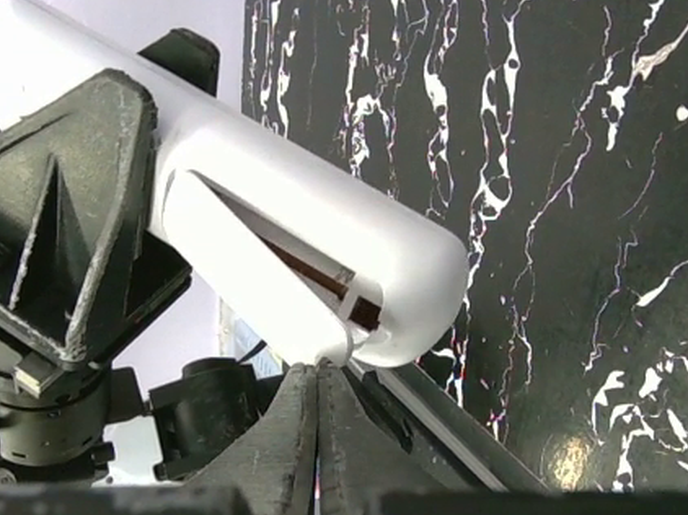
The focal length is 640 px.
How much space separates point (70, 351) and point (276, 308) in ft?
0.199

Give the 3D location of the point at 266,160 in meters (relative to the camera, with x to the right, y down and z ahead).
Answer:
(-0.018, -0.023, 0.151)

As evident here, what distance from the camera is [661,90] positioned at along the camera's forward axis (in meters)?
0.257

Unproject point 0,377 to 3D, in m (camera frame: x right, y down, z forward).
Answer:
(-0.123, 0.043, 0.221)

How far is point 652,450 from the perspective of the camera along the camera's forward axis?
0.274 m

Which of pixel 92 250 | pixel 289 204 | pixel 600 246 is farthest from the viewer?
pixel 600 246

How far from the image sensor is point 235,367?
1.522 feet

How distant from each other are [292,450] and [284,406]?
0.069 feet

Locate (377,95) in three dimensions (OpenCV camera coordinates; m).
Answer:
(0.022, -0.109, 0.439)

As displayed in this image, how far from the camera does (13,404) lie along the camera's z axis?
0.775 feet

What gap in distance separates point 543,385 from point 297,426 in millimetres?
254

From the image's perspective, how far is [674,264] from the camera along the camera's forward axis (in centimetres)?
25.9

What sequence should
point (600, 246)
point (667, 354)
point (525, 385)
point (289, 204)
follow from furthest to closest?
1. point (525, 385)
2. point (600, 246)
3. point (667, 354)
4. point (289, 204)

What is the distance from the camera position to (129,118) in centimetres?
14.1

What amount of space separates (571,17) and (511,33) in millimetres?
38

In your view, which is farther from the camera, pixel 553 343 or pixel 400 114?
pixel 400 114

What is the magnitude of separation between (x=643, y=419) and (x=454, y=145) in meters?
0.178

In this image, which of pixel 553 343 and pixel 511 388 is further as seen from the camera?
pixel 511 388

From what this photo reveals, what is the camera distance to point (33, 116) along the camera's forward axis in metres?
0.152

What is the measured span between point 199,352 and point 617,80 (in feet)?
2.107

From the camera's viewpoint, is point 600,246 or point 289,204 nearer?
point 289,204

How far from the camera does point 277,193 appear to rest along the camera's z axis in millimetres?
149

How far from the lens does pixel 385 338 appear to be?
0.152m
